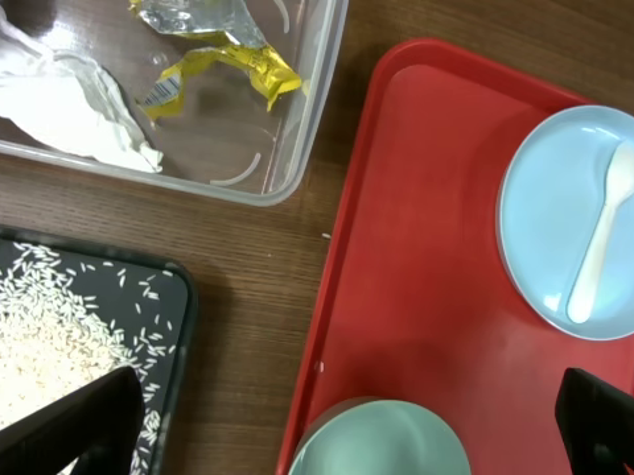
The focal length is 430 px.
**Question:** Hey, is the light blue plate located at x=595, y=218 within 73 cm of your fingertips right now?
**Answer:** yes

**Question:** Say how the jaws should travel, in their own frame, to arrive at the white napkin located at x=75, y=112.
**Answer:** left by 15.4 cm; up by 3.2 cm; forward by 17.1 cm

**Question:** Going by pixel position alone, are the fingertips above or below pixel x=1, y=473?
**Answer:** above

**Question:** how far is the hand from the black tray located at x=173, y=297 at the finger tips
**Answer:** about 21.0 cm

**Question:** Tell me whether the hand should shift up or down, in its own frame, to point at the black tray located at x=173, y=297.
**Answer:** down

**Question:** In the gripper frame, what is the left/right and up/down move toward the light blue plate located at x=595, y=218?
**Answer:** right by 20.1 cm; down by 6.8 cm

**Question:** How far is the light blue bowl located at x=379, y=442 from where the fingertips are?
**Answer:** about 22.8 cm

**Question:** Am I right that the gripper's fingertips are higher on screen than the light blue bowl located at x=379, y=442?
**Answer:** yes

